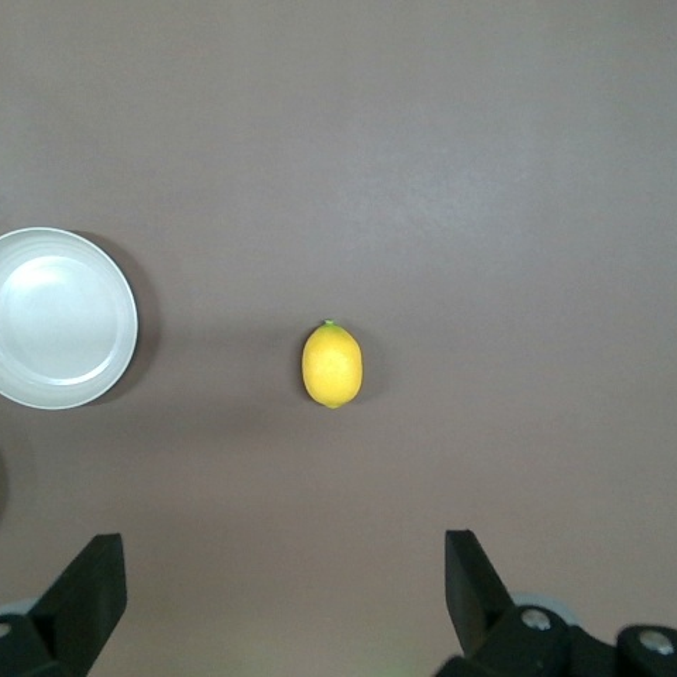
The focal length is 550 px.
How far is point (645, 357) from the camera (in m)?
0.61
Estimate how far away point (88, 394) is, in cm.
60.4
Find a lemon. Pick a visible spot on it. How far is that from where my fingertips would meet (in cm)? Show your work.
Where the fingertips would meet: at (285, 539), depth ≈ 16.4 cm
Lemon: at (332, 364), depth ≈ 54.7 cm
Ahead = object depth - fingertip depth = 54.7 - 16.4 = 38.3 cm
Right of the fingertips ≈ 2.1 cm
Down from the fingertips ≈ -3.6 cm
Straight-line distance = sqrt(ahead^2 + right^2 + down^2) = sqrt(38.3^2 + 2.1^2 + (-3.6)^2) = 38.5 cm
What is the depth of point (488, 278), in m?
0.60
